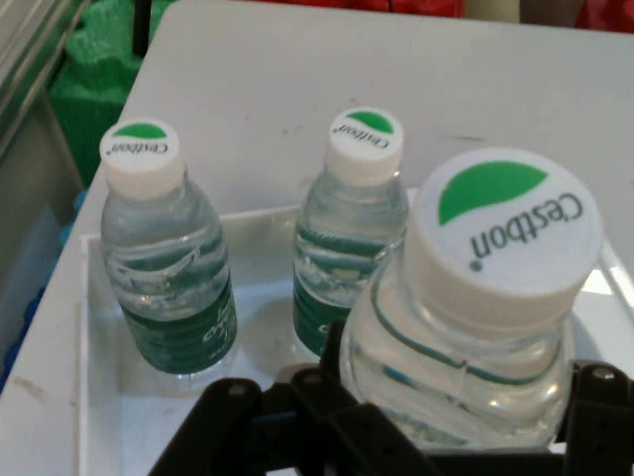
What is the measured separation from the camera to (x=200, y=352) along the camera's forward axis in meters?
0.344

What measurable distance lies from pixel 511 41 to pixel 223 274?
0.424 meters

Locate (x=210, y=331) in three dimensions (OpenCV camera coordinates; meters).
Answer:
(-0.056, 0.049, 0.335)

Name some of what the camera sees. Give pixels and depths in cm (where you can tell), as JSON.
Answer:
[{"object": "held bottle", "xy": [479, 323]}, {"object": "box", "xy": [93, 385], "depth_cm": 32.4}]

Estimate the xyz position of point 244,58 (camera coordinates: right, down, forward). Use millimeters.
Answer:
(-67, -167, 588)

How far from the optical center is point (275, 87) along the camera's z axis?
0.564 meters

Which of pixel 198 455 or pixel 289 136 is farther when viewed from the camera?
pixel 289 136

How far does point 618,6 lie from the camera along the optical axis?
0.734m

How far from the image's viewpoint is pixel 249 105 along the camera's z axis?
1.803ft

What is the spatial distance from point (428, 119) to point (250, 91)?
157 millimetres

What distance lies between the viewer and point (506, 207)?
0.398 ft

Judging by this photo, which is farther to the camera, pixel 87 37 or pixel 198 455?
pixel 87 37

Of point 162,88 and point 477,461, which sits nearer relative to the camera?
point 477,461

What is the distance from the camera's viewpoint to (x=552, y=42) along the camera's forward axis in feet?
1.992

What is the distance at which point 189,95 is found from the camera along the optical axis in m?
0.555

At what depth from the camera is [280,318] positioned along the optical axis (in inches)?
16.53

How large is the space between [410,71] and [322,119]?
103 mm
